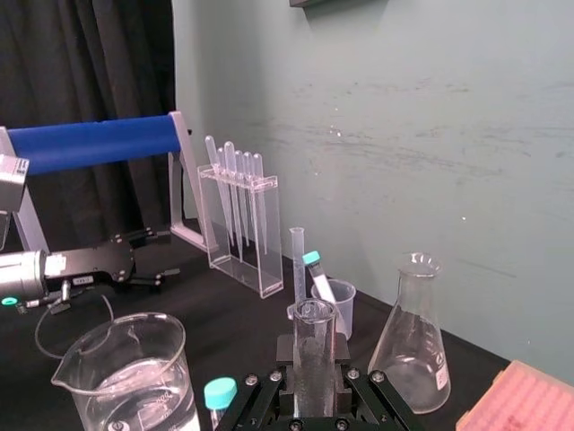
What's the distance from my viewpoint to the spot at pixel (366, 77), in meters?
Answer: Around 0.768m.
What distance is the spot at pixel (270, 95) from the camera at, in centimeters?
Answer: Around 102.4cm.
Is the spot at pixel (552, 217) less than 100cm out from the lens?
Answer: Yep.
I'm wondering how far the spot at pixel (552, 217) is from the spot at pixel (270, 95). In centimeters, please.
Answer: Around 75.6cm.
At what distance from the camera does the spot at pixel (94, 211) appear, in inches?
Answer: Around 43.2in.
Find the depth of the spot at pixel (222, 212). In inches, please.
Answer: Around 25.9in.
